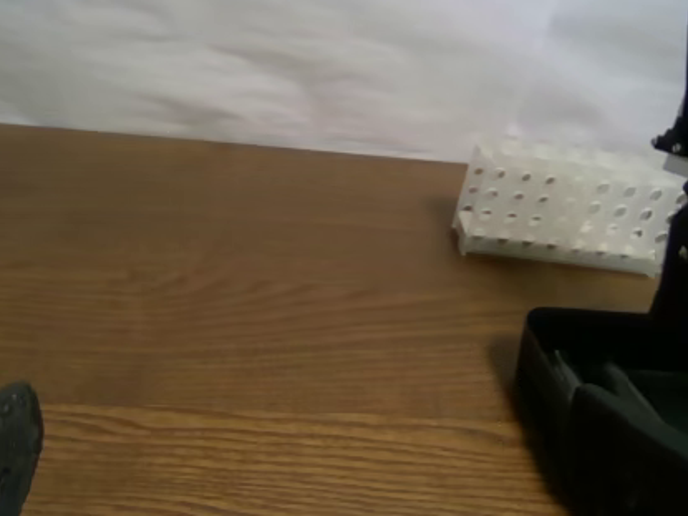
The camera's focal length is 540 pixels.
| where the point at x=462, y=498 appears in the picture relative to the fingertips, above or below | Below. |
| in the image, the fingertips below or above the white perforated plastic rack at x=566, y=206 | Below. |
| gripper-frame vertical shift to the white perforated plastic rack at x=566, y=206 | 0.12 m down. |
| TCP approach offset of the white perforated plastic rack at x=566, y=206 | 0.36 m. |
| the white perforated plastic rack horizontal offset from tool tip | 0.22 m right. |
